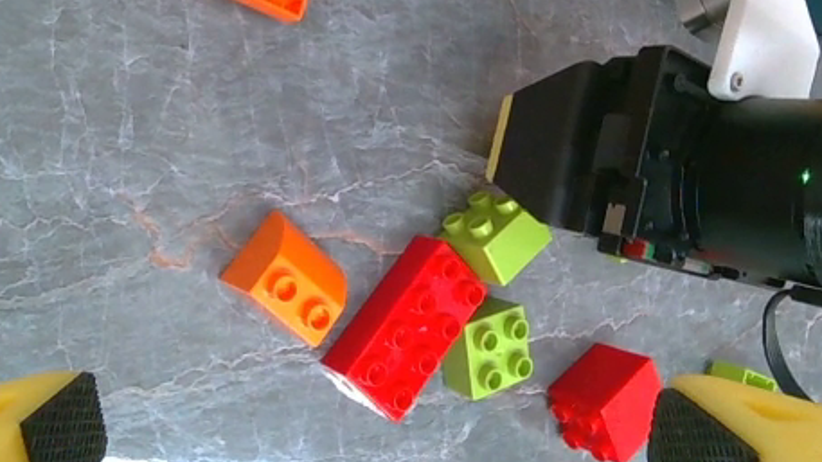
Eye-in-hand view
On which side of the square green brick seen at (490, 358), left or right as the camera sees it, should a brace go so it doesn't tip when the gripper pulls it sideways? Left
If the gripper closed right now aiming at the square green brick seen at (490, 358), on which side of the gripper, from the camera's view, would the square green brick seen at (490, 358) be left behind, left or right? Right
